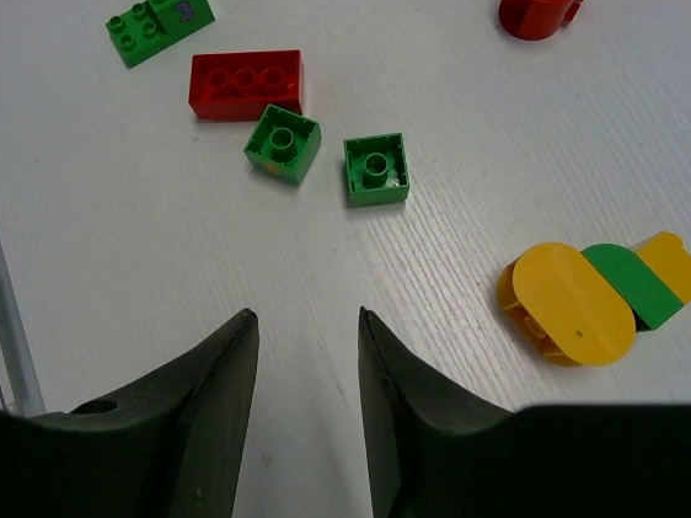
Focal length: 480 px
[request] How much distance lies between the spot at pixel x=170, y=224 and the yellow oval brick at x=568, y=304, point to point (centimeters)? Leave out the unit.
[reply] 22
[request] Find the depth of the spot at pixel x=170, y=224. Answer in centimeters. Leave out the unit.
[reply] 28
[request] Work out which of the yellow oval brick at x=568, y=304 and the red brick at x=246, y=85 is closer to the camera.
[reply] yellow oval brick
[request] I want the one farther from the camera, the spot at pixel x=232, y=428 or the spot at pixel x=42, y=84.
[reply] spot at pixel x=42, y=84
